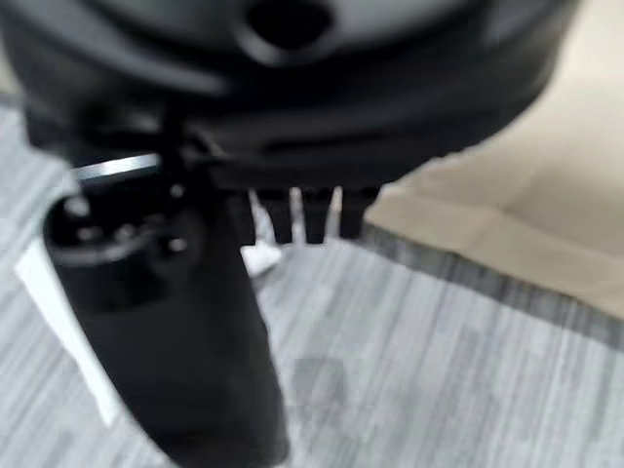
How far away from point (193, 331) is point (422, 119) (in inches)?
2.49

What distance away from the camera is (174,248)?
0.06 meters

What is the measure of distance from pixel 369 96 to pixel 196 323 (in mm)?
57

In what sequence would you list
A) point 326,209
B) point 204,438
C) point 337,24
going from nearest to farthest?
point 337,24
point 204,438
point 326,209

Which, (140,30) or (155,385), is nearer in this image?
(140,30)

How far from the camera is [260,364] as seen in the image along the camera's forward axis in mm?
82

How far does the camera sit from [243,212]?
0.11 metres

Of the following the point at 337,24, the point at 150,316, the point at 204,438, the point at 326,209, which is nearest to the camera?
the point at 337,24

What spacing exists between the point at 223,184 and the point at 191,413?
2.35 inches

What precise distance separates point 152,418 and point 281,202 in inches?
2.95

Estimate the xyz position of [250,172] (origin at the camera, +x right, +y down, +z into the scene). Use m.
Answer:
(-0.013, -0.015, 0.062)

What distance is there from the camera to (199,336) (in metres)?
0.07

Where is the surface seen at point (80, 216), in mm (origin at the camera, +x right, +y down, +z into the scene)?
(-48, -6, 62)

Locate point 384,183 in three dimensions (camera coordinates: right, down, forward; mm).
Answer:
(17, -14, 68)

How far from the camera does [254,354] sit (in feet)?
0.26

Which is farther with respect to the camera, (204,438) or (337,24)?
(204,438)

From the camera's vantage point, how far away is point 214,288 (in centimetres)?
6.7

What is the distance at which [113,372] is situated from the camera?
67mm

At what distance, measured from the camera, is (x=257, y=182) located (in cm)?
6.6

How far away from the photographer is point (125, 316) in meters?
0.06

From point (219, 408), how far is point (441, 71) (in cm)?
8.8

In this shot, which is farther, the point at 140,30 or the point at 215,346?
the point at 215,346
